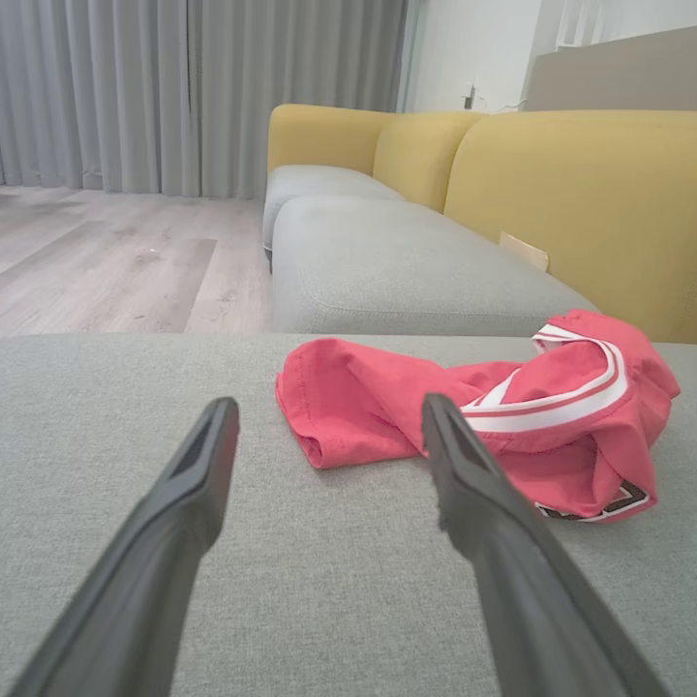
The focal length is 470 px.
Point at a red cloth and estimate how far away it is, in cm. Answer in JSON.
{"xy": [565, 412], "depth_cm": 28.0}
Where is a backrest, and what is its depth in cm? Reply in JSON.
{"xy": [695, 211], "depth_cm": 70.8}
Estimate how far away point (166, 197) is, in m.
3.471
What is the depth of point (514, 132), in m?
1.289
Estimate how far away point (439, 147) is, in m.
1.738
